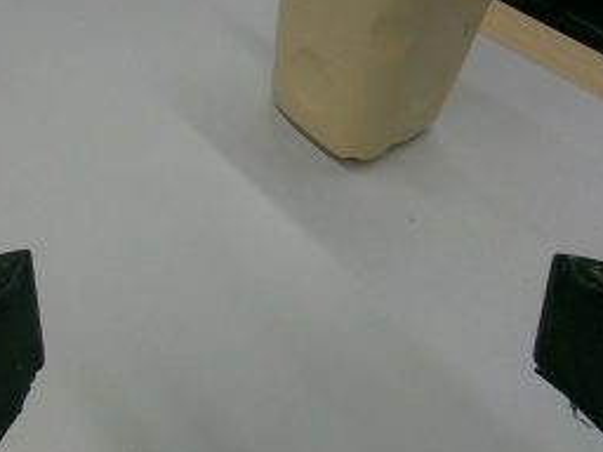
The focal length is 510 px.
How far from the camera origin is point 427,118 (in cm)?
29.8

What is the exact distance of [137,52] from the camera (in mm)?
332

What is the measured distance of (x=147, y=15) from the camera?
1.186 feet

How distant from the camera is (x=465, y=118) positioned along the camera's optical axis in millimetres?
331

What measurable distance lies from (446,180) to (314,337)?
127mm

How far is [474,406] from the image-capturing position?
8.57 inches

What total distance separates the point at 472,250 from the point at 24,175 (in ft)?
0.77

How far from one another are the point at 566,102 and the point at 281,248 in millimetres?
226

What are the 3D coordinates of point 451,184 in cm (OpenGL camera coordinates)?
(8.2, 2.3, -29.5)

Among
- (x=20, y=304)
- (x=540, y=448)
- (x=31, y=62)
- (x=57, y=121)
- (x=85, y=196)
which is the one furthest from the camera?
(x=31, y=62)

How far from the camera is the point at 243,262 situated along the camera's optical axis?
0.799ft

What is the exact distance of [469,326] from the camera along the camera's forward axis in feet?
0.79

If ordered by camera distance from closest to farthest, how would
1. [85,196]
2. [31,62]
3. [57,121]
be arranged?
1. [85,196]
2. [57,121]
3. [31,62]

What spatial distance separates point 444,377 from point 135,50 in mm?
274

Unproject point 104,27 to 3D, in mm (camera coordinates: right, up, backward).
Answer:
(-137, 139, -346)

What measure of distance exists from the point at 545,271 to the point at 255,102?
185 millimetres

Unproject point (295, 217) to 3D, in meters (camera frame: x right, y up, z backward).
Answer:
(-0.004, 0.004, -0.265)

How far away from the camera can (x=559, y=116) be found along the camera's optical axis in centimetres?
34.3

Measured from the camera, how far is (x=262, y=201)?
0.27 meters

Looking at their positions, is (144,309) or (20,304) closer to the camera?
(20,304)

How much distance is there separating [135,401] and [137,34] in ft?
0.84

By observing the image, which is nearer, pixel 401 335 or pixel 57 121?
pixel 401 335
